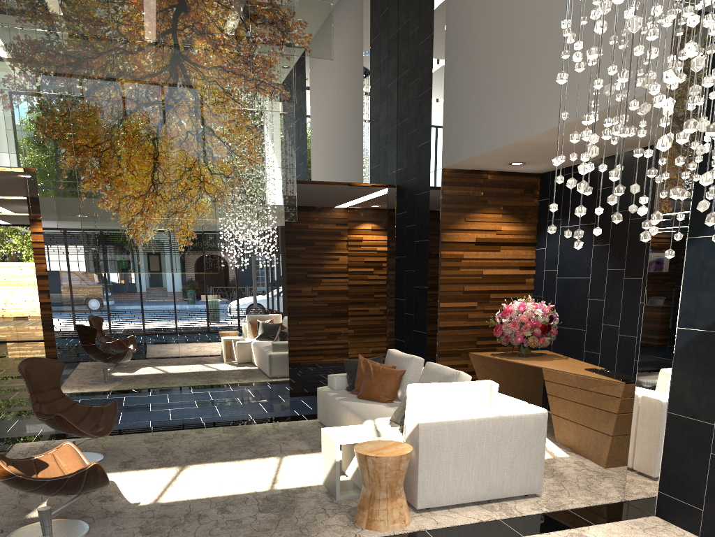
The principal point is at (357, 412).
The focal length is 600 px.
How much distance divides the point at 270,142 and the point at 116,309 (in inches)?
106

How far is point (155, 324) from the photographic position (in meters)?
7.47

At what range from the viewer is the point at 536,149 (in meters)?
5.80

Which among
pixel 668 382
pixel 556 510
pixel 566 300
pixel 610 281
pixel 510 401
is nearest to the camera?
pixel 668 382

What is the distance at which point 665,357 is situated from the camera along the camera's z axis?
3992 mm

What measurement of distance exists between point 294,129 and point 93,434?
3939mm

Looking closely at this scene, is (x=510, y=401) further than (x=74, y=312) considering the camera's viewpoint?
No

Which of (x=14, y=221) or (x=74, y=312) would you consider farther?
(x=14, y=221)

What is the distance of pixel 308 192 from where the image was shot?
8.82 meters

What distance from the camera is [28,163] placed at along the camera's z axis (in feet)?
19.4

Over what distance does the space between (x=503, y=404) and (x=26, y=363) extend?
4107mm

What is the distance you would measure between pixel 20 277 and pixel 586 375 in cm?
1431

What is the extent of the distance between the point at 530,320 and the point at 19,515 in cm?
515

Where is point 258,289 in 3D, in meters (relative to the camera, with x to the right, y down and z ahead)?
(-1.28, -1.59, 7.78)

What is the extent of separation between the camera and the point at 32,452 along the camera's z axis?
571cm

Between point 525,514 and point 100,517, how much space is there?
2950mm

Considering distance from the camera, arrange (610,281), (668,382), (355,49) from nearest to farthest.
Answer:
(668,382) → (610,281) → (355,49)

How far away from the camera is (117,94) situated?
6.02 metres

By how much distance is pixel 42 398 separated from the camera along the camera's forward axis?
5379 millimetres

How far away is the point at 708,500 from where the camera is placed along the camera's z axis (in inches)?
148

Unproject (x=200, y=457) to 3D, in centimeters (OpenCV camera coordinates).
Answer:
(-144, 41, 553)

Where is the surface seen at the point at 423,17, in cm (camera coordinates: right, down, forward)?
(76, -456, 695)

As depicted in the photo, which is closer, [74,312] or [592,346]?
[592,346]
